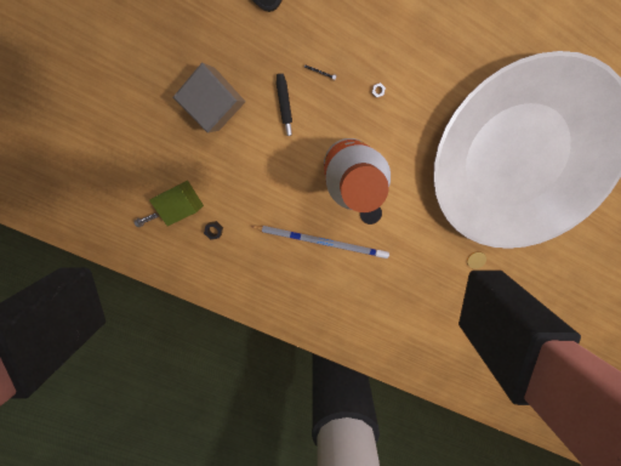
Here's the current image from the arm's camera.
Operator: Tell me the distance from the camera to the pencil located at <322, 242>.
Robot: 305 mm
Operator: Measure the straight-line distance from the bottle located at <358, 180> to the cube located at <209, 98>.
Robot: 135 mm
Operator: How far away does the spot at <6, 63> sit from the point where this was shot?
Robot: 253 mm
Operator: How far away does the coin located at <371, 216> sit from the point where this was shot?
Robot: 299 mm
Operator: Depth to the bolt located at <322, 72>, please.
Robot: 250 mm
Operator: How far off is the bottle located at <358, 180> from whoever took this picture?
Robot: 187 mm
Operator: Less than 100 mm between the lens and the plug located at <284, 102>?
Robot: no
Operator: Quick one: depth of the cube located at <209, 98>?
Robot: 230 mm
